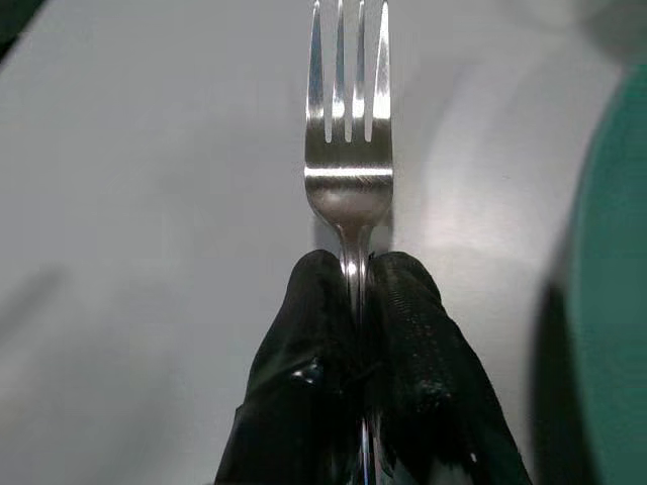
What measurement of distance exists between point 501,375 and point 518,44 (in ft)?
0.325

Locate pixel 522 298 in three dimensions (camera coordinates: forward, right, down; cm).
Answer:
(9.7, 4.7, 1.4)

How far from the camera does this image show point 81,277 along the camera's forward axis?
0.129m

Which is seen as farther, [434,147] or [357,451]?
[434,147]

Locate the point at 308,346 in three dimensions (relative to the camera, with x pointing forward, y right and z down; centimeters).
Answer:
(6.5, -0.2, 1.7)

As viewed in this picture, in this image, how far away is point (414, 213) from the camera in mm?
113

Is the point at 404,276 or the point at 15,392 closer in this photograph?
the point at 404,276

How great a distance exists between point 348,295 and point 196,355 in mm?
49

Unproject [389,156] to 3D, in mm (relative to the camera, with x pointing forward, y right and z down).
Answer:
(109, 17, -22)

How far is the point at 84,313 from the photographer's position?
0.405ft

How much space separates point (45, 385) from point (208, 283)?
0.055 m

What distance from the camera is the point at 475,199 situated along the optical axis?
11.0 centimetres

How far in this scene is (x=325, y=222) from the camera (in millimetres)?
104

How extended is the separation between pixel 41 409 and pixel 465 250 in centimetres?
12.4

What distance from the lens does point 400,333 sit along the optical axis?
0.068 m

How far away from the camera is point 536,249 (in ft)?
0.328

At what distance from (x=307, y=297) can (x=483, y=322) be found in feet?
0.151

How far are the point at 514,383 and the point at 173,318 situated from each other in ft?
0.290

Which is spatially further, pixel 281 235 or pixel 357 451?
pixel 281 235

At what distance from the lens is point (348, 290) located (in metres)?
0.090

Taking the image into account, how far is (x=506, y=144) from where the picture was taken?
0.373ft
